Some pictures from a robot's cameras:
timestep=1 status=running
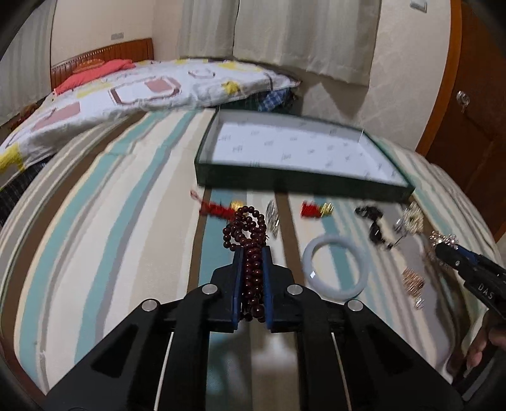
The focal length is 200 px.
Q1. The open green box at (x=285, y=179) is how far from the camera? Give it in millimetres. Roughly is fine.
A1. 222 millimetres

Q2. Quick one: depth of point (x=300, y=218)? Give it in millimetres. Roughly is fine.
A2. 209 millimetres

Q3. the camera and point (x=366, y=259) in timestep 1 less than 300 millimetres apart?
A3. yes

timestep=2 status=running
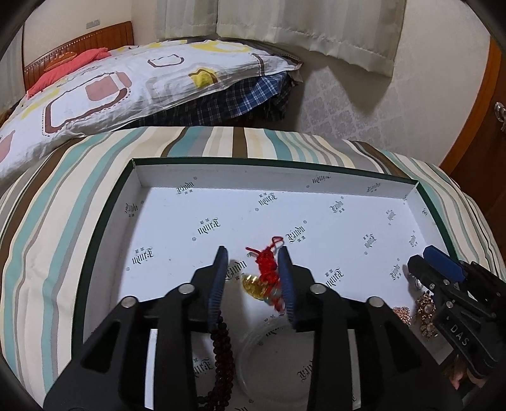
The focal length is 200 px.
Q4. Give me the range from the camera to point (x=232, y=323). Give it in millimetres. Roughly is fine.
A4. 109 millimetres

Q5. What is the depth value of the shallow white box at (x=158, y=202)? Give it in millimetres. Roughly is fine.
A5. 163 millimetres

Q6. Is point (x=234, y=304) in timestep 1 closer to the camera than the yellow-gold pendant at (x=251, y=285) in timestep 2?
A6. yes

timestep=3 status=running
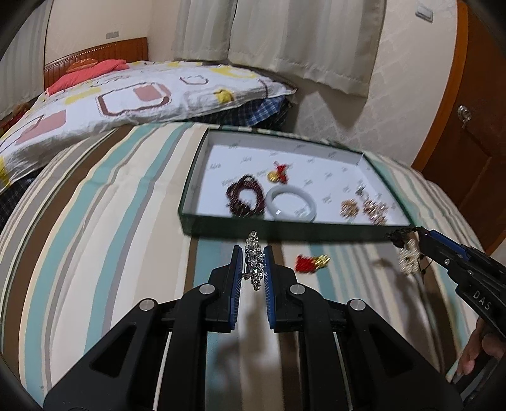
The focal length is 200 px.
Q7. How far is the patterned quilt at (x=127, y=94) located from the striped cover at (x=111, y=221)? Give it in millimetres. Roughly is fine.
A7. 549 millimetres

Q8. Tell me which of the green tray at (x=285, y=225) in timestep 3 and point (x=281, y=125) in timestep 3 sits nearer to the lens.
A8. the green tray at (x=285, y=225) in timestep 3

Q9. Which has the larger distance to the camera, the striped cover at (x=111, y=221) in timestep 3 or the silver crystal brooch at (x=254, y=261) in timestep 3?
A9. the striped cover

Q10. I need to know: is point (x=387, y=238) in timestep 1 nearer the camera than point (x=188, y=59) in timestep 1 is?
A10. yes

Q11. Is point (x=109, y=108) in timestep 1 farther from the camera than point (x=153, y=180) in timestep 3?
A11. yes

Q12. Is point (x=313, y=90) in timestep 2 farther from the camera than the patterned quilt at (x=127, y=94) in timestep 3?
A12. yes

